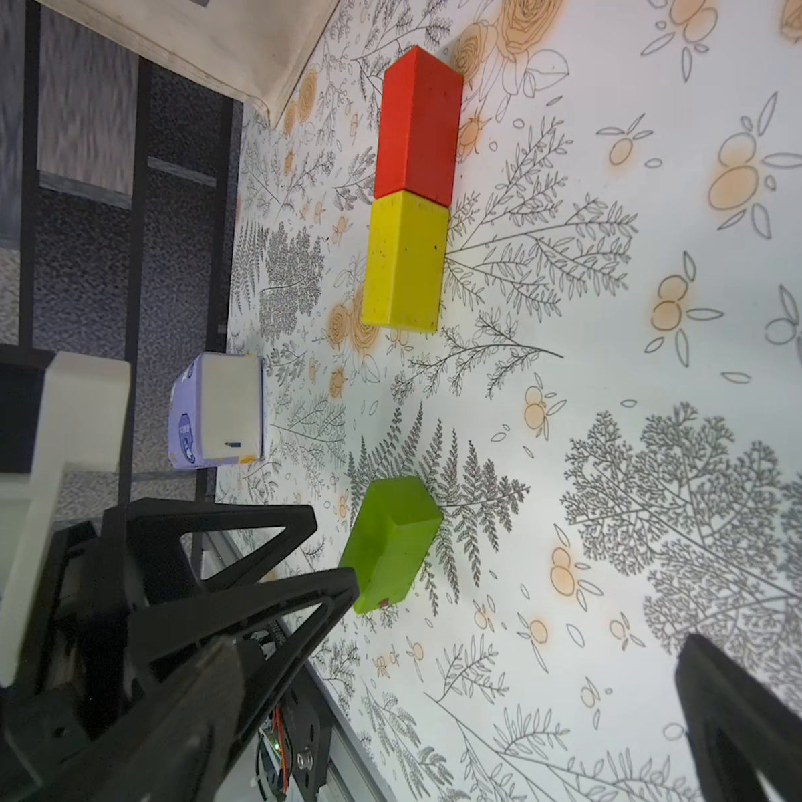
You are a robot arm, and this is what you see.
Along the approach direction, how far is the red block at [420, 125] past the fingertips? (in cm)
18.0 centimetres
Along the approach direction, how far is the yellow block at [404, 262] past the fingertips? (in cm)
15.8 centimetres
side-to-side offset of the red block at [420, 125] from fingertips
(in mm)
17 millimetres to the left
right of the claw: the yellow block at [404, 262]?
no
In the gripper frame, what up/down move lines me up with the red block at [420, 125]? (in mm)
103 millimetres up
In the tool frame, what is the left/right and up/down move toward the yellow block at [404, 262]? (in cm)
2.5 centimetres to the left / 4.8 centimetres up
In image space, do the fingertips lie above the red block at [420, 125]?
no
